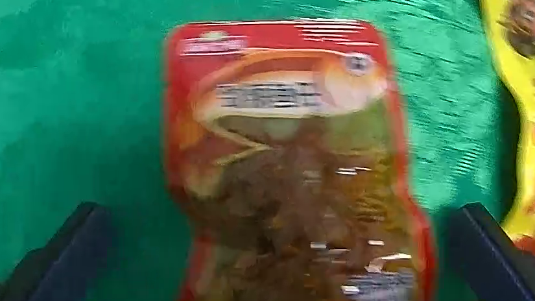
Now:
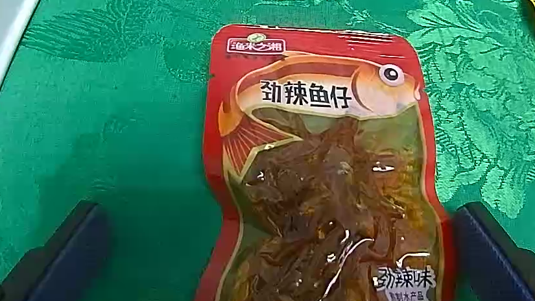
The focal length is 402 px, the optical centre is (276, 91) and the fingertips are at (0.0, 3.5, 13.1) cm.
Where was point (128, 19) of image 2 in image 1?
[49, 21]
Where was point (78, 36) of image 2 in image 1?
[5, 44]
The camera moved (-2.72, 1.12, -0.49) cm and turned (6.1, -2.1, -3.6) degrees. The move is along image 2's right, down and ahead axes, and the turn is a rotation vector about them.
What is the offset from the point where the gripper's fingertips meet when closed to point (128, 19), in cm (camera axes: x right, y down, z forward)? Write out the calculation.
Same point in image 1: (49, 21)
Lens distortion: too large to triangulate
Depth ≈ 16.4 cm
Right of the camera ≈ -6.5 cm
Down from the camera ≈ -3.2 cm
Offset = (right, down, depth) - fingertips = (-6.5, -3.2, 16.4) - (0.0, 3.5, 13.1) = (-6.5, -6.7, 3.3) cm
Would closing now pinch that exact spot? no
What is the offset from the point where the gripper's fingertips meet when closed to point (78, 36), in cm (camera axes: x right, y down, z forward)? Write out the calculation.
Same point in image 1: (5, 44)
Lens distortion: too large to triangulate
Depth ≈ 15.9 cm
Right of the camera ≈ -8.7 cm
Down from the camera ≈ -2.4 cm
Offset = (right, down, depth) - fingertips = (-8.7, -2.4, 15.9) - (0.0, 3.5, 13.1) = (-8.7, -5.9, 2.8) cm
Would closing now pinch that exact spot? no
